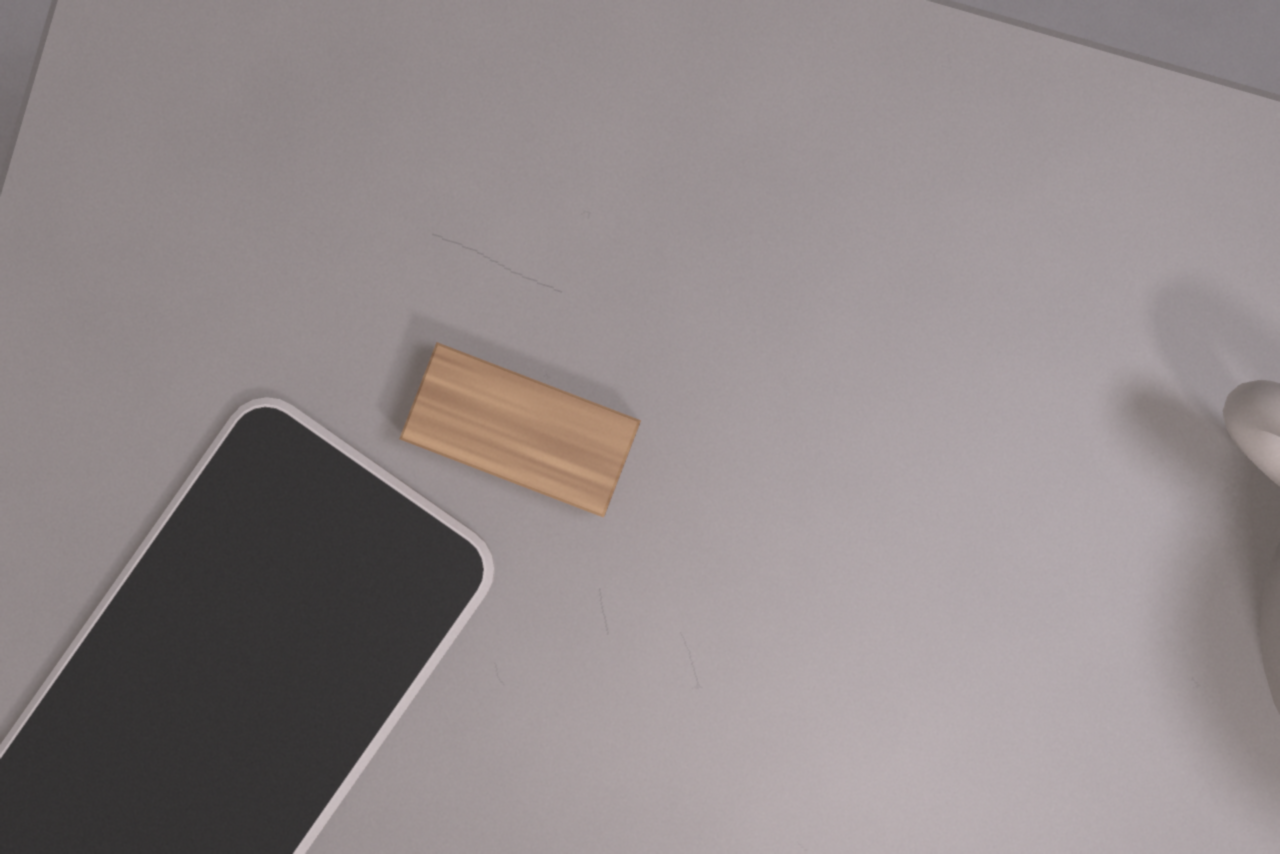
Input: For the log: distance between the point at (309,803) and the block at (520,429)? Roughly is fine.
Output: 94 mm.
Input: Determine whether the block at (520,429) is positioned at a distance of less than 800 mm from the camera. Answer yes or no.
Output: Yes.
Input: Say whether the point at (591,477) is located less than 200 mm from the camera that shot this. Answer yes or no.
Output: No.
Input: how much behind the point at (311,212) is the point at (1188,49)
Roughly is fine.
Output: 855 mm.
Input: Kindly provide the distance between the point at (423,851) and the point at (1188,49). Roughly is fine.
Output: 997 mm.
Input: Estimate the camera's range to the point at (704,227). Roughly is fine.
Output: 473 mm.
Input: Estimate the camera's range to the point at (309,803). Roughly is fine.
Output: 463 mm.
